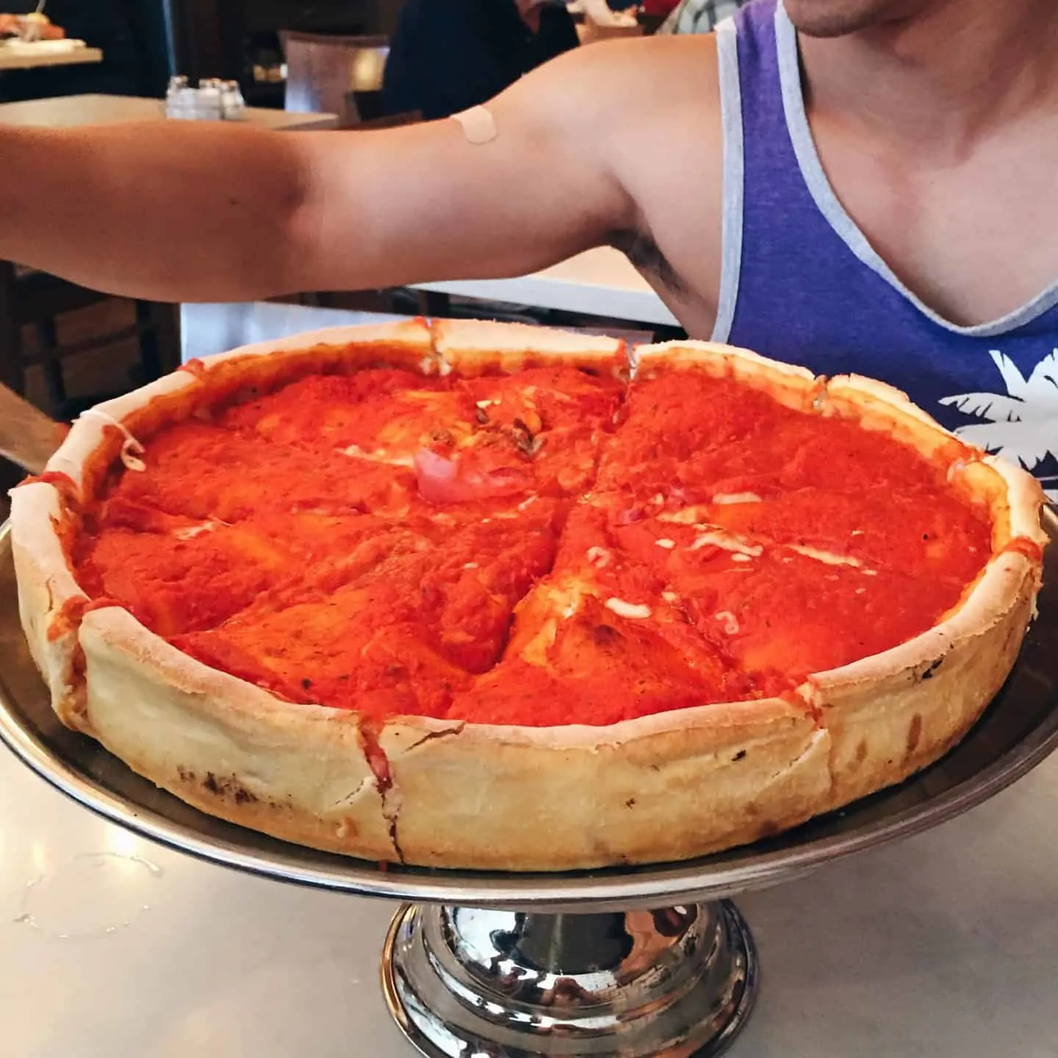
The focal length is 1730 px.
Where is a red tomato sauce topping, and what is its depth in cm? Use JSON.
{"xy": [530, 545], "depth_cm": 60.2}
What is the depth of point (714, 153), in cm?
83.3
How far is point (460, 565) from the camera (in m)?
0.583
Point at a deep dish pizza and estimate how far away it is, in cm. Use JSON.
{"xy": [523, 588], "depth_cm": 58.8}
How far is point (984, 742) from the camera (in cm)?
53.4
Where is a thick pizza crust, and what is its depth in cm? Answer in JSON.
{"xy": [523, 767], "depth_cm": 47.8}
